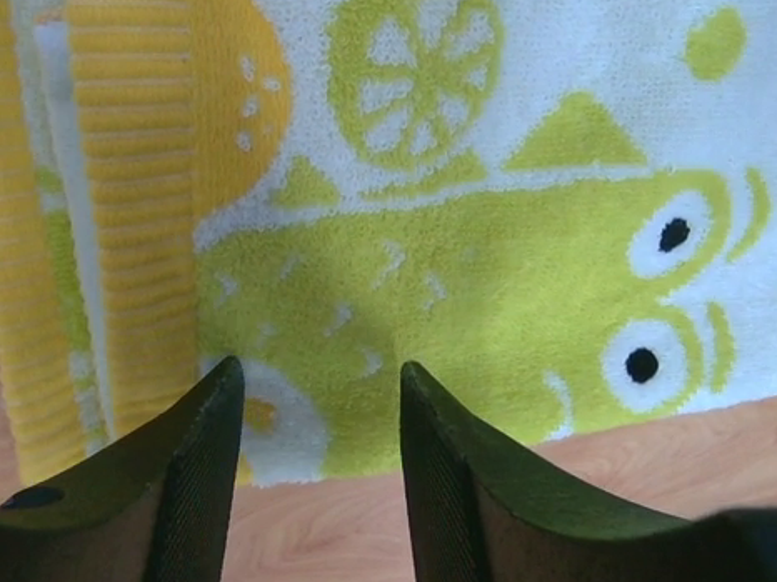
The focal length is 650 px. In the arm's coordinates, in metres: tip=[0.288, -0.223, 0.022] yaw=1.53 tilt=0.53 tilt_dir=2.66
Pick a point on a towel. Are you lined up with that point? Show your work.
Towel: pixel (516, 142)
Spot straight below the gripper: (316, 376)
Offset right in the picture ≈ 0.043 m
Offset up in the picture ≈ 0.053 m
Picture right, in the arm's axes = (cos(yaw), sin(yaw)) = (cos(1.53), sin(1.53)) = (0.041, 0.999)
Picture up, in the arm's axes = (-sin(yaw), cos(yaw)) = (-0.999, 0.041)
Move = offset right × picture right + offset up × picture up = 0.043 × (0.041, 0.999) + 0.053 × (-0.999, 0.041) = (-0.051, 0.045) m
Target = tip + move = (0.288, -0.223) + (-0.051, 0.045) = (0.237, -0.178) m
Length of the move = √((-0.051)² + 0.045²) = 0.068 m
Lined up (within 0.02 m)? 0.068 ≥ 0.02, so no
